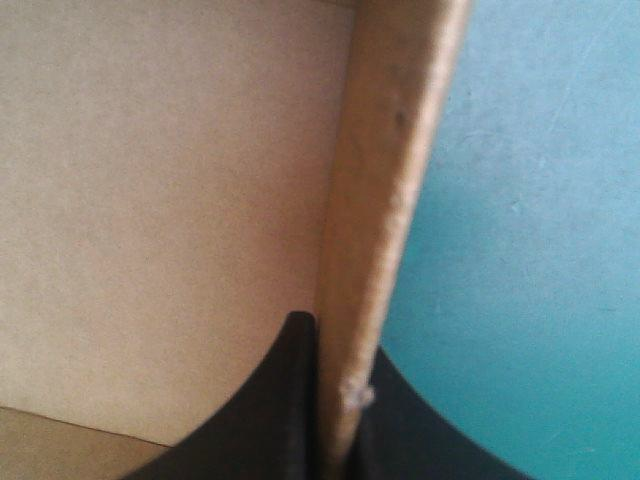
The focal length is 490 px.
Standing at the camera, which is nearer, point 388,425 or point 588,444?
point 388,425

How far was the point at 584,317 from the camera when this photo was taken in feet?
0.562

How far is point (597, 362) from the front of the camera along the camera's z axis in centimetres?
17.5

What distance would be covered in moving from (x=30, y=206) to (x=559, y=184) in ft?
0.577

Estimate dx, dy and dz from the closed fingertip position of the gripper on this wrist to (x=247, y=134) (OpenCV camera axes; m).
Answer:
(-0.024, -0.058, 0.034)

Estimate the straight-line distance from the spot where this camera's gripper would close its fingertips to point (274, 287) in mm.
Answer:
51

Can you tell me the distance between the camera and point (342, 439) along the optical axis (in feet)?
0.268

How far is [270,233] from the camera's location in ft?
0.540

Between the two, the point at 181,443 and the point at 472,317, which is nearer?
the point at 181,443

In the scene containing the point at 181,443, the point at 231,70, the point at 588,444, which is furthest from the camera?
the point at 588,444

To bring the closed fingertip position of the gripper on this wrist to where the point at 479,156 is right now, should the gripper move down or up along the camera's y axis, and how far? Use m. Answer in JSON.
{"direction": "up", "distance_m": 0.051}

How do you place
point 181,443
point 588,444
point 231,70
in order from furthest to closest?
point 588,444 → point 231,70 → point 181,443

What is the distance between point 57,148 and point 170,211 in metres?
0.042

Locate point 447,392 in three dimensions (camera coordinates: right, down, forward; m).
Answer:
(0.047, 0.064, 0.182)

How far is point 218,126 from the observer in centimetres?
15.6

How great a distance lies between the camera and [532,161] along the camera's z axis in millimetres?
157

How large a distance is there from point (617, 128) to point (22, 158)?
191mm

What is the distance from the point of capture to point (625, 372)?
0.576 feet

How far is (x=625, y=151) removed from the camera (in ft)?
0.512

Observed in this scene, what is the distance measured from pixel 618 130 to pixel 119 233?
16.5 centimetres

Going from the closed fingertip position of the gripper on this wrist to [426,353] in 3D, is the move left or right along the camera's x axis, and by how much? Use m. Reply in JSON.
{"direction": "right", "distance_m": 0.037}

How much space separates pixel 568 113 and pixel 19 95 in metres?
0.173

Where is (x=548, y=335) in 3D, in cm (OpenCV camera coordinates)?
(8.0, 4.1, 17.4)

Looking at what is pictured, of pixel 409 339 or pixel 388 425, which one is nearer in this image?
pixel 388 425

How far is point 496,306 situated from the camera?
0.173 meters

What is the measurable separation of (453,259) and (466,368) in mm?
42

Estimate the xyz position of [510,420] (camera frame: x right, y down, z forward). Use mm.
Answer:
(70, 75, 183)
